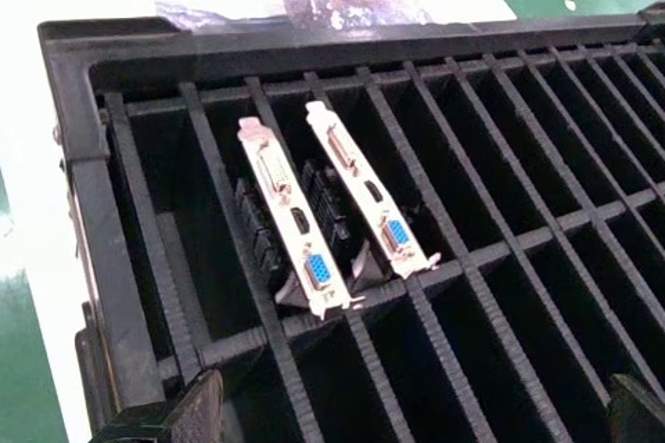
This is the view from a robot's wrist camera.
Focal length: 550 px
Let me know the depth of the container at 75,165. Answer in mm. 232 millimeters.
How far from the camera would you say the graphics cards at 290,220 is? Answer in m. 0.252 meters.
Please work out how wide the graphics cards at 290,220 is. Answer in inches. 0.7 inches.
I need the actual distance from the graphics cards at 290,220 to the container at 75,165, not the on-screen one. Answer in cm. 9.5 centimeters.
